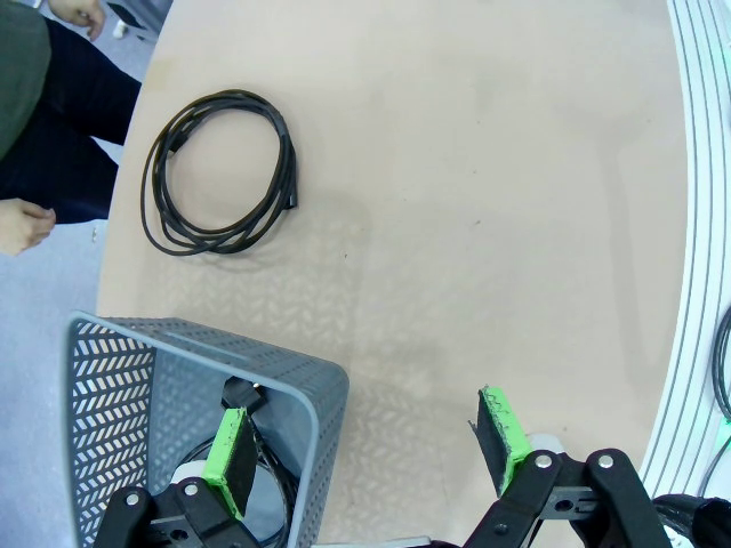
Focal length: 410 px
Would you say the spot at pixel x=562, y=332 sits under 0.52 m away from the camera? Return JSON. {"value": true}
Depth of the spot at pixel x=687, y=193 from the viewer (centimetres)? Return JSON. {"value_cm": 30.3}
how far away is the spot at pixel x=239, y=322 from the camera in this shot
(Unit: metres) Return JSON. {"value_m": 0.374}
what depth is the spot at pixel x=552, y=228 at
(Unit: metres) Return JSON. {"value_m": 0.327}
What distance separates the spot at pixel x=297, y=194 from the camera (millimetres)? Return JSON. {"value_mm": 364}
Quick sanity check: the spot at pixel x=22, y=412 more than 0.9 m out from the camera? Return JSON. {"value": true}
